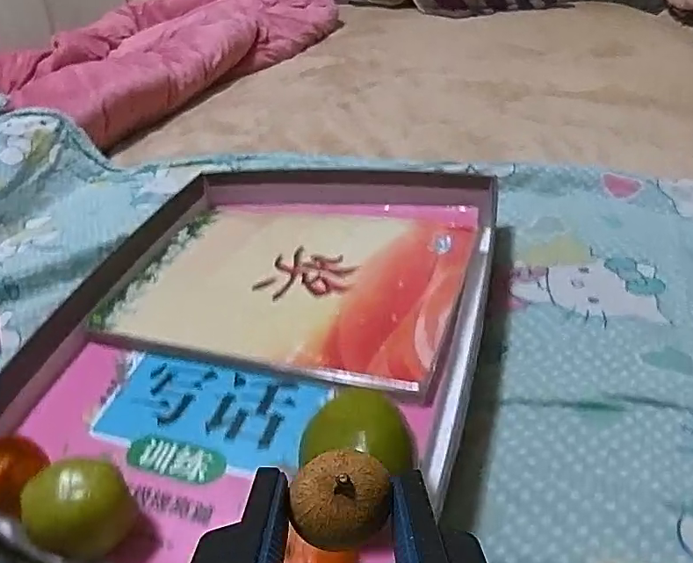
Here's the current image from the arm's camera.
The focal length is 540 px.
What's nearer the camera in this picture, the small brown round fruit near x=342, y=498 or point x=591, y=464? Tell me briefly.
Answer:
Should be the small brown round fruit near x=342, y=498.
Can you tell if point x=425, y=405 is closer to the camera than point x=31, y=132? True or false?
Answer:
True
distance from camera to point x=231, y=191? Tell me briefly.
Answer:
About 41.0 cm from the camera.
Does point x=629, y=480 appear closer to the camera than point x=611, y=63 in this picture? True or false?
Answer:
True
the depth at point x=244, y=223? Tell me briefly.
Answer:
Around 37.2 cm.
